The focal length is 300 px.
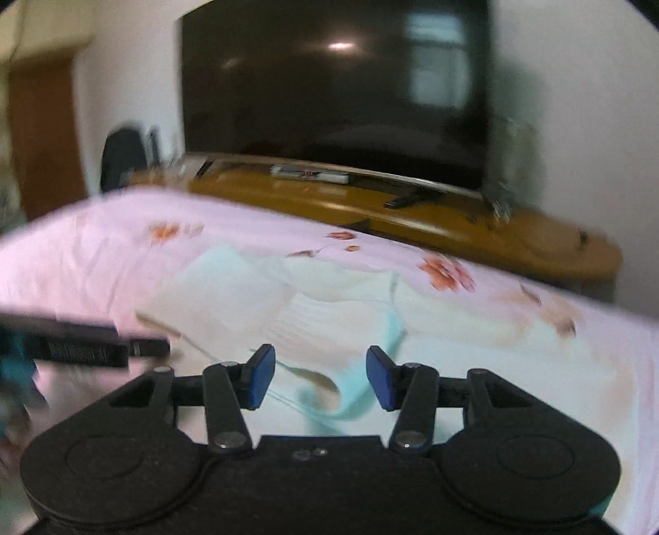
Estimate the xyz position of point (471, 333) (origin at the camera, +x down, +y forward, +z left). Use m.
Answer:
(0.047, 0.238, -0.128)

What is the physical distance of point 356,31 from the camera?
623mm

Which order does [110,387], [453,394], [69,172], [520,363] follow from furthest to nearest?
[69,172] > [520,363] > [110,387] > [453,394]

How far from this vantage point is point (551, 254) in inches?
22.32

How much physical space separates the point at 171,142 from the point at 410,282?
187.5 cm

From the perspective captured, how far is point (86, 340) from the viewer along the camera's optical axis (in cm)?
13.9

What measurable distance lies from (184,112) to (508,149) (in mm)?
1215

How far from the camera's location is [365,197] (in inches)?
31.78

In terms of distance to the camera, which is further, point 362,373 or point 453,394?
point 362,373

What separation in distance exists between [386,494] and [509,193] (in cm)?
94.0

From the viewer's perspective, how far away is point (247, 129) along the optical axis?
96.0cm

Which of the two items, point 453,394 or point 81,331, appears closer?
point 453,394

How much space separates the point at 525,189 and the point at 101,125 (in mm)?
3167

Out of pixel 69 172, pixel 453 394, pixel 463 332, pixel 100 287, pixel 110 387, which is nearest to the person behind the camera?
pixel 453 394

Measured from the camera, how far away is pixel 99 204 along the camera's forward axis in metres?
0.529

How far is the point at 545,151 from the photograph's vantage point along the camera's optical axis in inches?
27.49

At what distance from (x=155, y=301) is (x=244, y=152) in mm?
888

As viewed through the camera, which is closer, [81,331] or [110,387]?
[81,331]

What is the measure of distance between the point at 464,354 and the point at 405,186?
71.3 centimetres

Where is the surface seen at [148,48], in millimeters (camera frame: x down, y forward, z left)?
(-1517, 1350, 1137)

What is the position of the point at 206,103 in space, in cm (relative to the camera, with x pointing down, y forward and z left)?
(-68.2, 99.5, 44.2)

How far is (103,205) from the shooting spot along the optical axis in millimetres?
520

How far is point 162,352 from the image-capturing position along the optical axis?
191 millimetres
